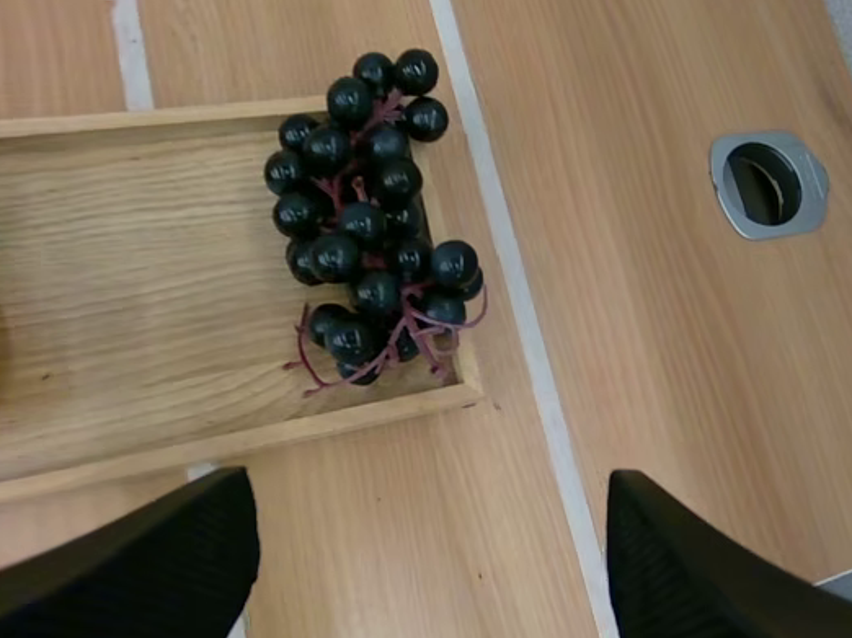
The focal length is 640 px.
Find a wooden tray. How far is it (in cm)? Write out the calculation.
Position in the image: (141, 301)
Edge pixels: (163, 112), (230, 456)
Span in the image = √((230 - 163)² + (456 - 112)²) = 350 px
Physical span ≈ 15.9 cm
Distance = focal length · physical span / span in the image = 640 · 15.9 / 350 = 29.1 cm
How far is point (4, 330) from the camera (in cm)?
26.5
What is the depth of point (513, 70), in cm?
36.3
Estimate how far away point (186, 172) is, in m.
0.298
